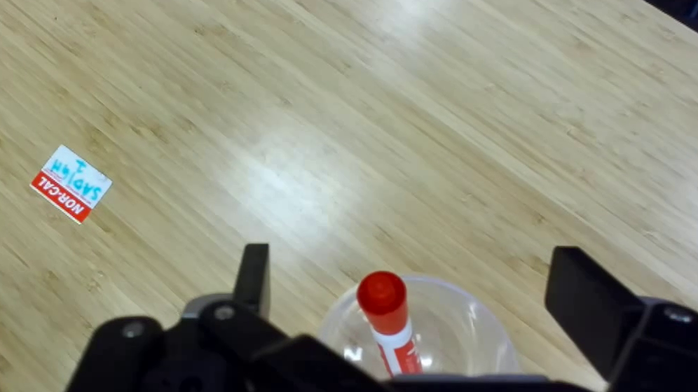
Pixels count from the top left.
What depth would a depth sensor at the camera report for the marker seen at x=395, y=338, in cm? Reply in plain English.
Around 20.7 centimetres.
From where this photo was taken, how far away is the point at x=277, y=190, in cm? Reply in plain English.
Maybe 34.8 centimetres.
What depth does the camera see the point at x=357, y=27 at, in cm? Reply in plain English.
Estimated at 36.8 centimetres.
What's the range from the camera to the point at x=243, y=222, in cm? Reply in plain English.
34.5 centimetres or so.
Could you estimate how far the point at x=471, y=101 is from the camera, in cm? Reply in plain English.
Close to 35.4 centimetres.
